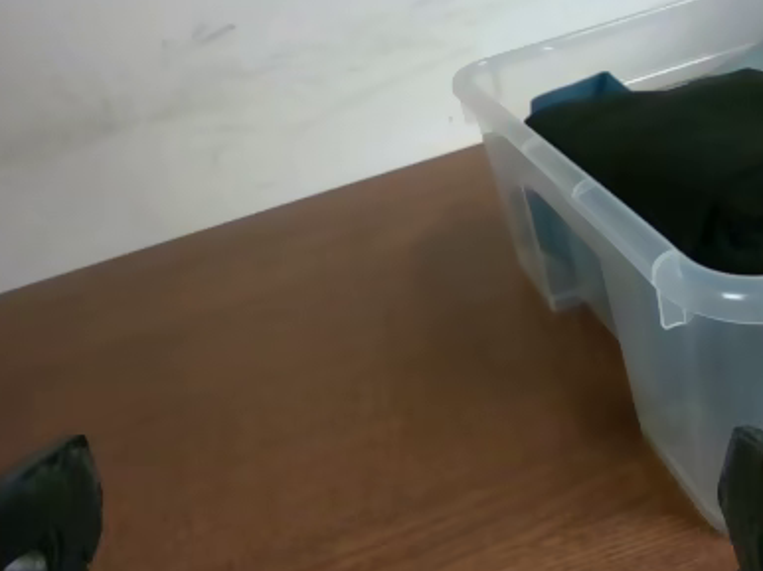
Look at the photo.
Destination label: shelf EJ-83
Q1. Tell me how far into the scene the container at pixel (730, 285) sits, measured from the camera. (Unit: centimetres) Leave out the unit.
A1. 17.2

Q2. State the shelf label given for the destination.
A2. Shelf EJ-83

Q3. How much left-right adjustment before the fingers are lined up with the container at pixel (730, 285), in centimetres?
A3. 8.5 to the right

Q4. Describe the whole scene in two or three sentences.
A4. A clear plastic bin stands on a brown wood-look surface at the right, holding something dark and something blue. A whitish wall or panel with faint marks runs behind the surface. Dark gripper tips show at the lower left and lower right edges.

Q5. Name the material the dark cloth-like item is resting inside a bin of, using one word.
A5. Plastic

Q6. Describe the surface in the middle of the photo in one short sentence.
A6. It is a brown, wood-look surface.

